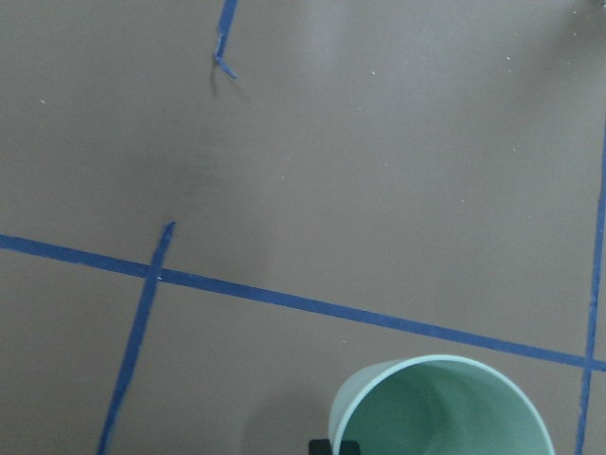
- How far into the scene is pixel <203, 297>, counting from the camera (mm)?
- 329 mm
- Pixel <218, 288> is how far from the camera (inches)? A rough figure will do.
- 13 in
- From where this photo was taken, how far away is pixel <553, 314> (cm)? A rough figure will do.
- 40 cm
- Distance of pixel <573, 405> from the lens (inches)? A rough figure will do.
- 16 in
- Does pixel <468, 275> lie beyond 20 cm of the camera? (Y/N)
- Y
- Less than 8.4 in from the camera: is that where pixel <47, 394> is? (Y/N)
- N
